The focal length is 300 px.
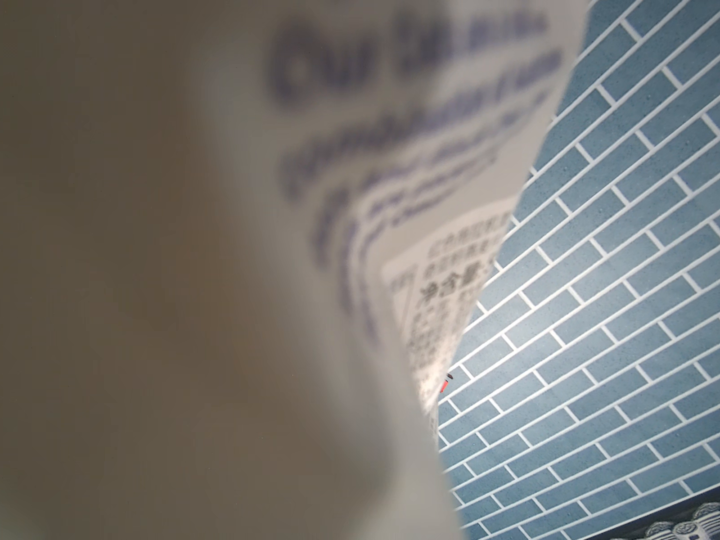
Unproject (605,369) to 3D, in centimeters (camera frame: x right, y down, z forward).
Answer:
(45.0, 17.2, 58.8)

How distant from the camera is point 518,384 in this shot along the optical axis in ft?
2.102

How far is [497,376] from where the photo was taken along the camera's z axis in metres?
0.650

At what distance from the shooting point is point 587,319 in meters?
0.579

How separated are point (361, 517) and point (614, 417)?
0.751 metres

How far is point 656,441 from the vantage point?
59.2 cm

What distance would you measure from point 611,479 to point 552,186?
0.562 metres

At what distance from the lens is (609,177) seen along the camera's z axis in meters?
0.523

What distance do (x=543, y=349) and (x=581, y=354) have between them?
6.1 centimetres

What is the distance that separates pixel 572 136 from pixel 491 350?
0.382 metres

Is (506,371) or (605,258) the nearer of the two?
(605,258)

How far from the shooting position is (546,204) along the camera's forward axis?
0.555m

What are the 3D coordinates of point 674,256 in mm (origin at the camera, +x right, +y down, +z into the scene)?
(498, -19, 522)

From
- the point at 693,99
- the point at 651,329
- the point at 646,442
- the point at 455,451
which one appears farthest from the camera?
the point at 455,451

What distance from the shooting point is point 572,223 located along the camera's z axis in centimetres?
55.2

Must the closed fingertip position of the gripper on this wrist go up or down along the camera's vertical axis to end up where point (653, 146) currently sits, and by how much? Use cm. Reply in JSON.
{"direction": "up", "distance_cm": 22.7}

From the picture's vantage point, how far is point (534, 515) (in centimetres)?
72.3

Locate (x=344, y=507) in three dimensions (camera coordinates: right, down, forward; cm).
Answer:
(-0.4, 5.0, 6.6)

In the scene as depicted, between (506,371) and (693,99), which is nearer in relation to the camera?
(693,99)

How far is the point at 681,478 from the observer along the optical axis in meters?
0.595

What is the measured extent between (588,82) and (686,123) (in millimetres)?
141

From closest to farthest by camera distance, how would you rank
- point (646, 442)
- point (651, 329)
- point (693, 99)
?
1. point (693, 99)
2. point (651, 329)
3. point (646, 442)

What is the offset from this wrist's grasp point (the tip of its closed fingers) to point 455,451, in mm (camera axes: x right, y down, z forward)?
(234, 357, 648)

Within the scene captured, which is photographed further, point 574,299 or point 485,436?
point 485,436

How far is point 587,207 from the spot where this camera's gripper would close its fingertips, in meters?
0.608

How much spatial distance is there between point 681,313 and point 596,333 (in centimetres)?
11.8
